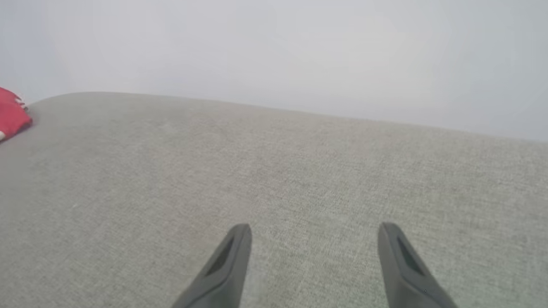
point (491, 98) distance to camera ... 34.6 centimetres
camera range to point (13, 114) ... 39.5 centimetres
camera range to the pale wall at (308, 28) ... 41.7 centimetres
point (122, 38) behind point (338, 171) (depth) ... 39.3 centimetres
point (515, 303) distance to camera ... 12.3 centimetres
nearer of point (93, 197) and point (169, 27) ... point (93, 197)
